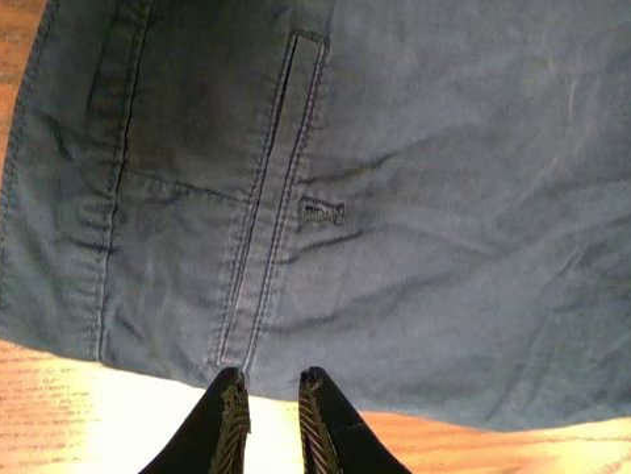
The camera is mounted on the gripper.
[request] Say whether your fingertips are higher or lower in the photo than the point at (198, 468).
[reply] higher
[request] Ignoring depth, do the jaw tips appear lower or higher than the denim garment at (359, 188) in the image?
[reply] lower
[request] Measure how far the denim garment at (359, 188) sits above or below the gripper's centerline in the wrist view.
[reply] 9mm up
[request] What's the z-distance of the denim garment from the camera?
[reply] around 188mm
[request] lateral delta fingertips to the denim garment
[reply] 39mm to the right
